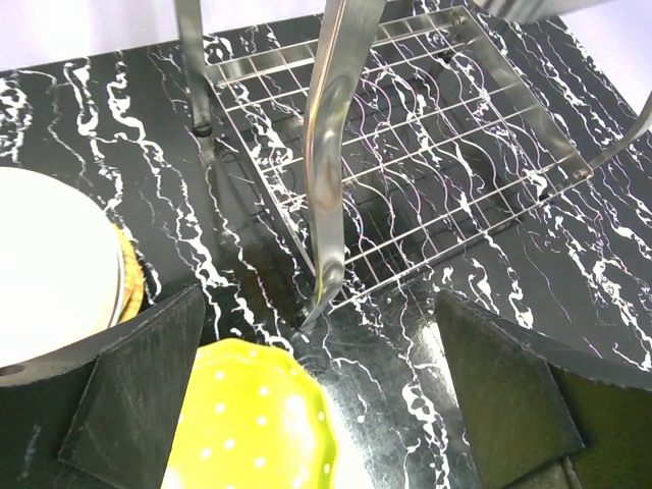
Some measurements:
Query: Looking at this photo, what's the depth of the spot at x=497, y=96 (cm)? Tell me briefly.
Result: From where the picture was taken, the spot at x=497, y=96 is about 58.6 centimeters away.
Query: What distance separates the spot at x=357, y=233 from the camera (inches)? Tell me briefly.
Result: In this image, the depth of the spot at x=357, y=233 is roughly 18.1 inches.
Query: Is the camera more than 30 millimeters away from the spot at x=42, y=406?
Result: Yes
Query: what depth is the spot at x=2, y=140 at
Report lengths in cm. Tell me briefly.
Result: In this image, the depth of the spot at x=2, y=140 is roughly 41.6 centimeters.
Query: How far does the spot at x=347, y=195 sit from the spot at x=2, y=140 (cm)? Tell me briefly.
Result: The spot at x=2, y=140 and the spot at x=347, y=195 are 37.7 centimeters apart.
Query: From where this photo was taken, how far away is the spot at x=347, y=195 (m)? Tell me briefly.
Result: The spot at x=347, y=195 lies at roughly 0.476 meters from the camera.
